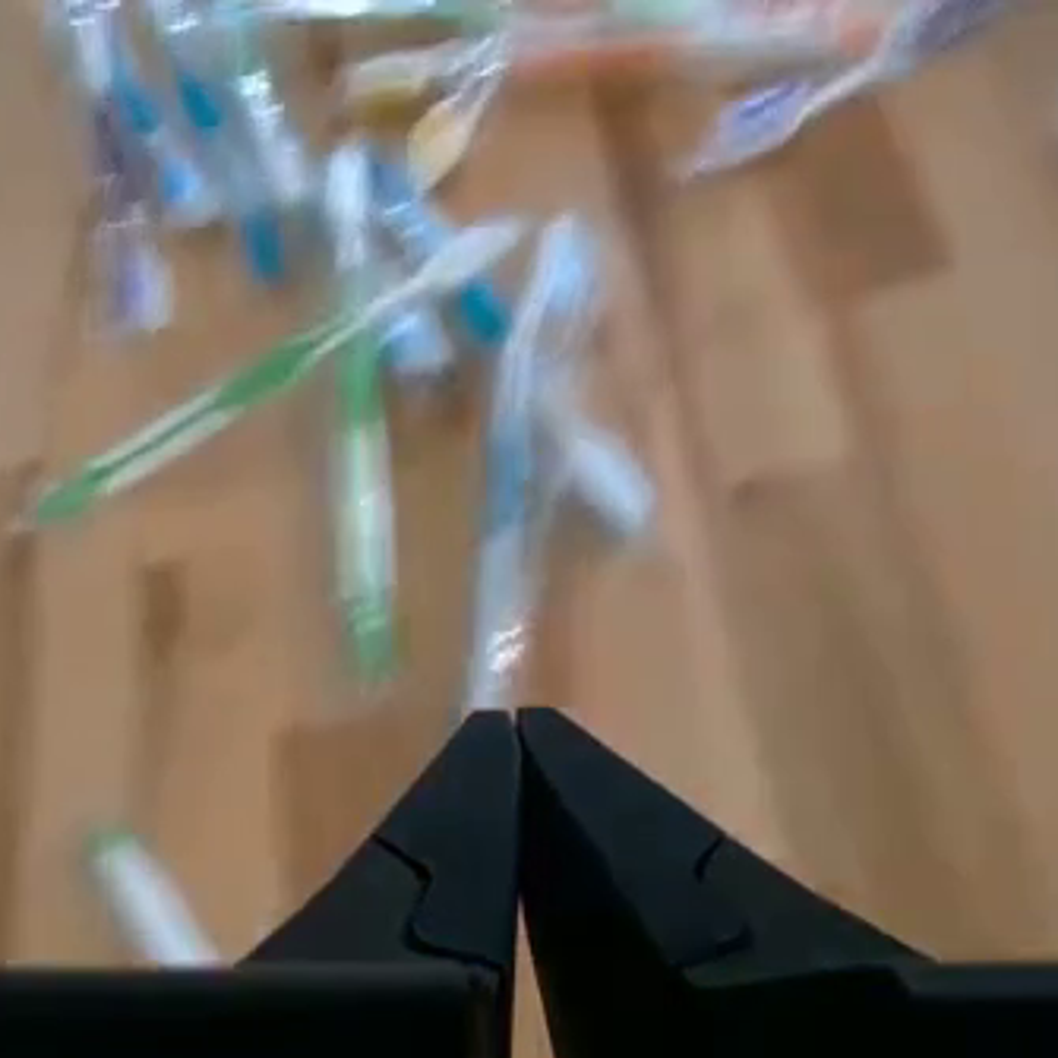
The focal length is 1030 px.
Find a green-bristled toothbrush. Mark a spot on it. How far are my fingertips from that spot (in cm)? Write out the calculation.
Where the fingertips would meet: at (530, 742), depth ≈ 10.9 cm
Green-bristled toothbrush: at (468, 254), depth ≈ 30.8 cm
Forward = object depth - fingertip depth = 30.8 - 10.9 = 19.9 cm
Right of the fingertips ≈ 0.1 cm
Down from the fingertips ≈ -11.3 cm
Distance = √(forward² + right² + down²) = √(19.9² + 0.1² + (-11.3)²) = 22.9 cm
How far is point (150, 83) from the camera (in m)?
0.42
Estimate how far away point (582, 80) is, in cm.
35.6
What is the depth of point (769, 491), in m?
0.28
